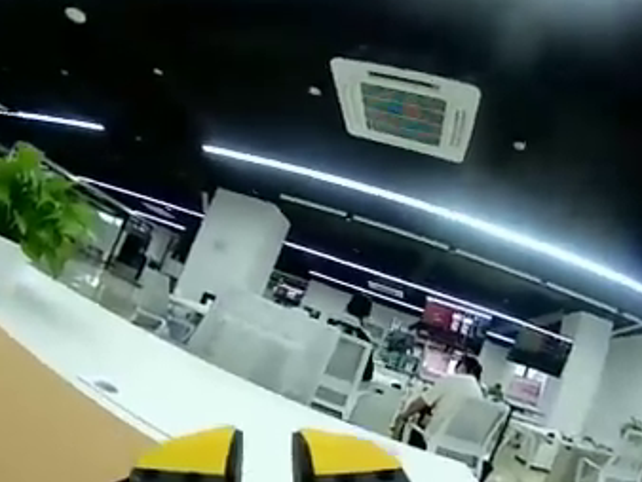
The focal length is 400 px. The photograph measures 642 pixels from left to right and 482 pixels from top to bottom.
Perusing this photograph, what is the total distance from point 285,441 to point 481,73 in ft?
7.543

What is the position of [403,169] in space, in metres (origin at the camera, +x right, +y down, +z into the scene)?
(0.781, -0.657, 3.631)

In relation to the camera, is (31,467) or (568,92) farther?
(568,92)

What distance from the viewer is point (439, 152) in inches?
114.70

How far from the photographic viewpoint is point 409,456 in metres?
0.850

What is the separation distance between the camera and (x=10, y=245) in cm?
64.5

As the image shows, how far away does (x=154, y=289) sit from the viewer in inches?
128.17

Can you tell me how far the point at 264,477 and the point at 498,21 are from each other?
7.246 ft

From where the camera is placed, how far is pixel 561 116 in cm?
216.1

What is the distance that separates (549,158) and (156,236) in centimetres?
472.6

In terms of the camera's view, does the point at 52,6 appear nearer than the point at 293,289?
Yes

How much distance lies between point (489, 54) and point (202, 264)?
4.317 metres

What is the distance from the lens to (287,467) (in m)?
0.520

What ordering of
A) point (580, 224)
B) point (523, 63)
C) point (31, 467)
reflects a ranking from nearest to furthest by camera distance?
point (31, 467) → point (523, 63) → point (580, 224)

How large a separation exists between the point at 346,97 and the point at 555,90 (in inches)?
56.46

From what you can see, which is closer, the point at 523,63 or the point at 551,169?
the point at 523,63

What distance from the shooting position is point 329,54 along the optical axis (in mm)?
2506

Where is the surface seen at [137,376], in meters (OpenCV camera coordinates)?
(-0.331, 0.254, 0.649)

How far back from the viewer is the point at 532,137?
8.125 ft

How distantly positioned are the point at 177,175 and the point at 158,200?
430 millimetres

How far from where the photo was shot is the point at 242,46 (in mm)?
2670

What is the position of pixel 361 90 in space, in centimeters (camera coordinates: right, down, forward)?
(29.8, -100.3, 253.3)

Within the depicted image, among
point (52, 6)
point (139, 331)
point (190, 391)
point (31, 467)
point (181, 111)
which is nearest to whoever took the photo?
point (31, 467)
